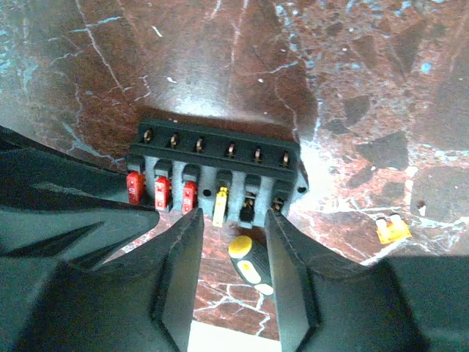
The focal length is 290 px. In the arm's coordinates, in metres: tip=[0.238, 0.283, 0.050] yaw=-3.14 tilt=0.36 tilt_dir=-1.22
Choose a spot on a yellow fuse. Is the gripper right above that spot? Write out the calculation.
Yellow fuse: at (222, 196)
Going straight down, the gripper lands at: (226, 209)
Offset right in the picture: about -0.002 m
Offset up in the picture: about 0.008 m
Picture right, in the arm's axes = (cos(yaw), sin(yaw)) = (cos(-3.14), sin(-3.14)) = (-1.000, -0.002)
Picture up, in the arm's axes = (-sin(yaw), cos(yaw)) = (0.002, -1.000)
Move = offset right * picture right + offset up * picture up = -0.002 * (-1.000, -0.002) + 0.008 * (0.002, -1.000) = (0.002, -0.008) m
Target = tip + move = (0.238, 0.283) + (0.002, -0.008) = (0.240, 0.275) m
Distance to move = sqrt(0.002^2 + (-0.008)^2) = 0.008 m
Lined up (within 0.02 m)? 0.008 < 0.02, so yes
